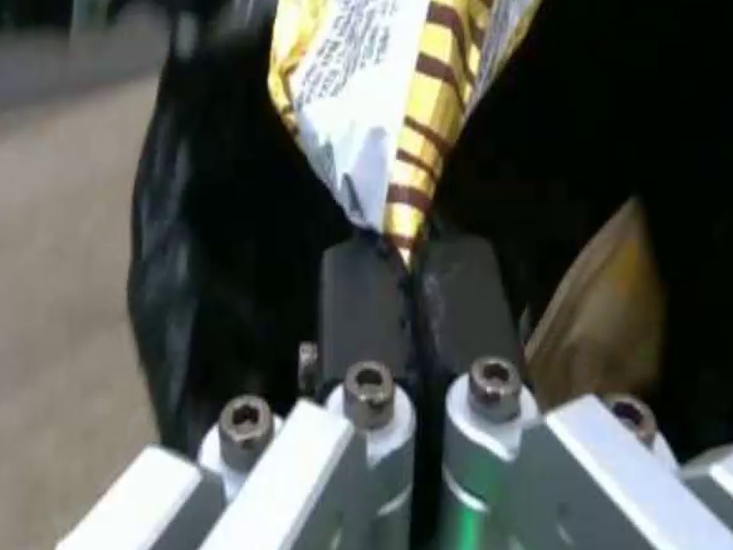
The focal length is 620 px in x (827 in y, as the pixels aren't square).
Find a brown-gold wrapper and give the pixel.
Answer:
[600,312]

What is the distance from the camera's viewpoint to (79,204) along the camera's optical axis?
2.223 feet

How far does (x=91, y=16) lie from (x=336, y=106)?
14.8cm

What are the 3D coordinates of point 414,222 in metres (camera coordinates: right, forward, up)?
(0.009, 0.118, 0.008)

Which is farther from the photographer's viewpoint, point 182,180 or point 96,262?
point 96,262

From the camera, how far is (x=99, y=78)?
816 mm

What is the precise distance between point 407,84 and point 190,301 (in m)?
0.113

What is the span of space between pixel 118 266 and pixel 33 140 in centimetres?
21.7

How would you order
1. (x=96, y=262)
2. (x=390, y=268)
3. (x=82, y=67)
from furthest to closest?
(x=82, y=67) > (x=96, y=262) > (x=390, y=268)

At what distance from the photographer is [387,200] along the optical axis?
11.8cm

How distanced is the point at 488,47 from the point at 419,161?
29 millimetres

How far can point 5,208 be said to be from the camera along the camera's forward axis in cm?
66.7

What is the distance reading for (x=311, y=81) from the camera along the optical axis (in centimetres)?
12.7

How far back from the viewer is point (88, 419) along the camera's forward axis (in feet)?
1.741

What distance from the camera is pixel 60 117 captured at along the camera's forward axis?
0.764 meters

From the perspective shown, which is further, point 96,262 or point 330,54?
point 96,262

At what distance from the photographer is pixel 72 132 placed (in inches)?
29.38

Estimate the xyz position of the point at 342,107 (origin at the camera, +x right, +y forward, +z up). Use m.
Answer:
(-0.005, 0.123, 0.025)
